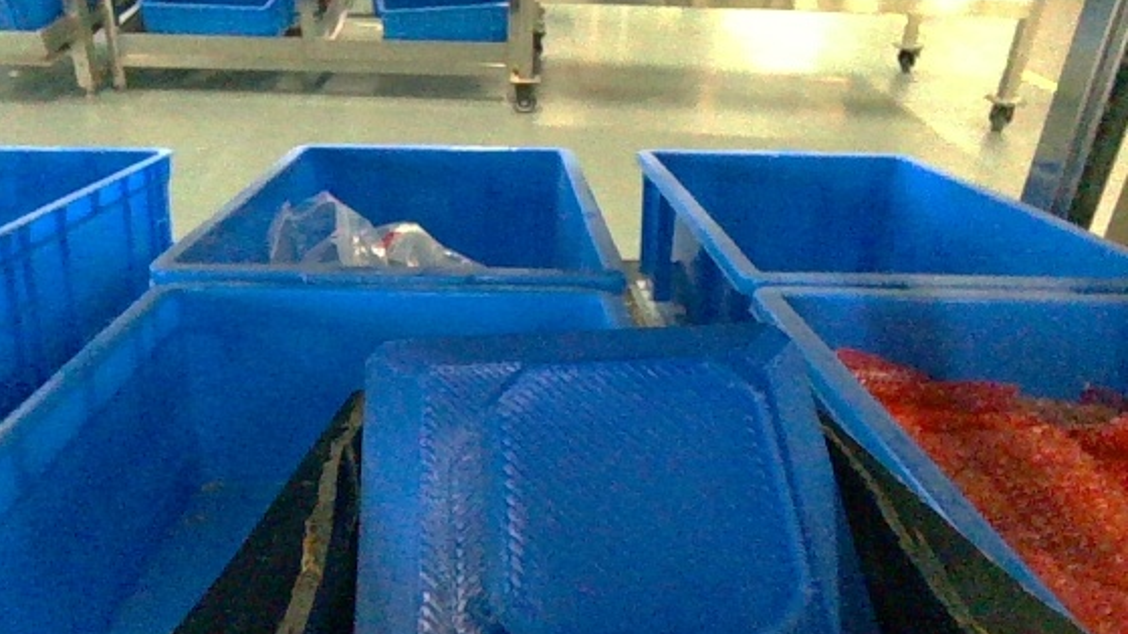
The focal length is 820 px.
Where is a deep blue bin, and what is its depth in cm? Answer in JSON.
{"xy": [610, 554], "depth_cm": 6.5}
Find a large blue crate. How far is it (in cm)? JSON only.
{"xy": [53, 235], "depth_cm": 75.7}
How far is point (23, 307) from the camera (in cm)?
71.3
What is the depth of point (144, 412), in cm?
51.1
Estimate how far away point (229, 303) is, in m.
0.570
